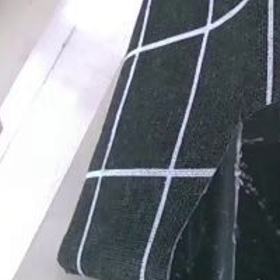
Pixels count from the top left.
Q: Say the depth of the grid pouch seen at <230, 20>. Report lengths in centimeters. Digits only.
A: 14.0
Q: What's the distance from my viewpoint to point <159, 14>? Report lengths in centimeters. Digits only.
A: 18.5
Q: How far does the camera sit from point <247, 171>? Report lengths in centimeters. Digits only.
A: 6.8
Q: What's the 3D distance point <19, 59> to the grid pouch seen at <230, 20>? Report lengths in centimeters. Digits only.
A: 12.7
Q: From this vantage point, how far off is point <23, 126>? Report lengths in centimeters. Digits only.
A: 22.2
Q: What's the 3D distance point <23, 126> to point <192, 163>? Report lengths in centimeters. Digits only.
A: 10.4
Q: Camera-to-point <192, 163> range? Report lengths in centimeters. Digits only.
A: 13.4
Q: What's the 3D distance point <159, 14> to point <247, 171>? Report lengths in centimeters. Digits only.
A: 12.6
